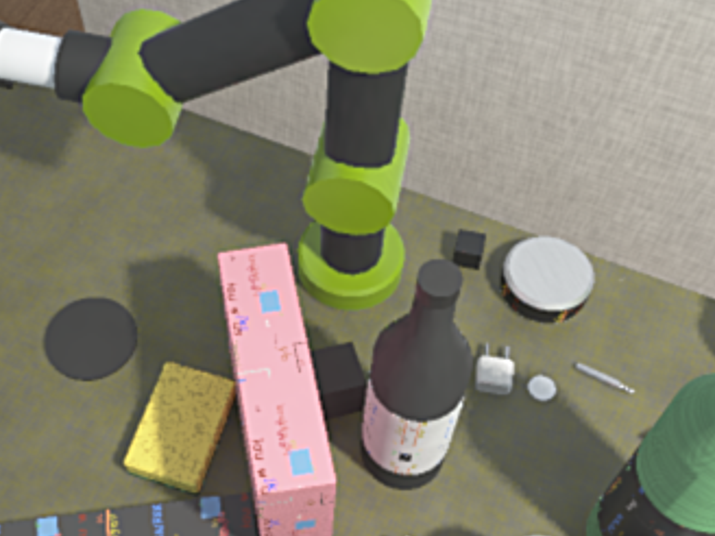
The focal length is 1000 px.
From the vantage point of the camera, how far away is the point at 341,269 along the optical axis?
987mm

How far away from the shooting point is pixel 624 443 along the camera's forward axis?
3.121ft

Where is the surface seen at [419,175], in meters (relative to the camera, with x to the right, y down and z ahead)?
(0.094, -0.145, 1.586)

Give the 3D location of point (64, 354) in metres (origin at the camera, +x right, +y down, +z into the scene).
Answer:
(-0.290, 0.086, 0.964)

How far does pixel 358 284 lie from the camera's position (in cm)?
98.9

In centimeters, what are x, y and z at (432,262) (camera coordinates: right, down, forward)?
(4.9, -0.4, 68.8)

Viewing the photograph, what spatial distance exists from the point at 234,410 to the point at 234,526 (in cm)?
12.0

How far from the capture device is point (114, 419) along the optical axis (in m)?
0.934

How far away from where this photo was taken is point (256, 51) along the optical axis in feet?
2.487

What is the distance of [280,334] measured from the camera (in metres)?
0.797

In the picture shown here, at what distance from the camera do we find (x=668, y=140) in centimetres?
133.1

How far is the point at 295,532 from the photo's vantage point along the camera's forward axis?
81.4cm

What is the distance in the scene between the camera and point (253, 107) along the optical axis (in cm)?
161.8
